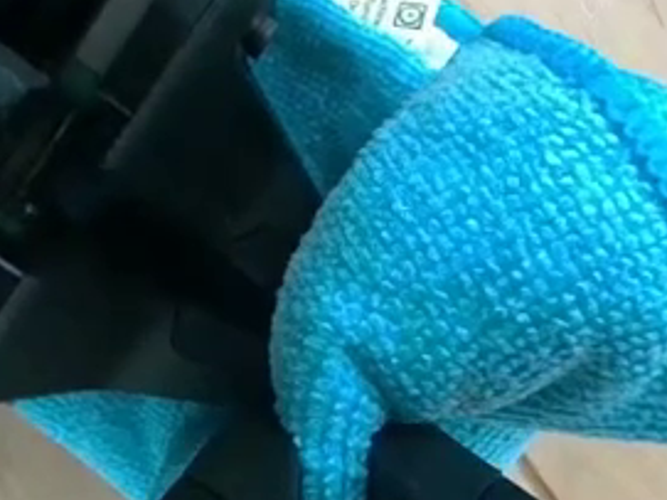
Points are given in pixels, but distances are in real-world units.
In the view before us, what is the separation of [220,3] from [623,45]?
0.289 ft

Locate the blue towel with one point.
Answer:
(323, 412)

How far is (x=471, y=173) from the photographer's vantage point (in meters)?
0.086

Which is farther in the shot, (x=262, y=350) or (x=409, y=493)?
(x=262, y=350)

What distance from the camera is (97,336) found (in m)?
0.097

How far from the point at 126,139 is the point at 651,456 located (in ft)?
0.345

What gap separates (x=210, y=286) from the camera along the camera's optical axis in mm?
105

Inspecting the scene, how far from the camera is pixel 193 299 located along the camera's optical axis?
104 mm

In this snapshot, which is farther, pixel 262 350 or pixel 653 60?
pixel 653 60

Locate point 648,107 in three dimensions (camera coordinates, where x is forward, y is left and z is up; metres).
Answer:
(0.089, -0.033, 0.015)

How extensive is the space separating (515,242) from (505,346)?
0.44 inches

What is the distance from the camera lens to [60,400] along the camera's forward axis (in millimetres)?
128

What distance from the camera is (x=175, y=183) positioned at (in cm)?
9.3

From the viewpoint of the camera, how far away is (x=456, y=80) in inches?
3.64

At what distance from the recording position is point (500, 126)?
0.087 metres

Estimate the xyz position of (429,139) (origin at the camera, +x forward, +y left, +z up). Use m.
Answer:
(0.088, -0.010, 0.012)

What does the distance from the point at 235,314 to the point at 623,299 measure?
49 millimetres

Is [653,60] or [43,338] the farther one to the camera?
[653,60]
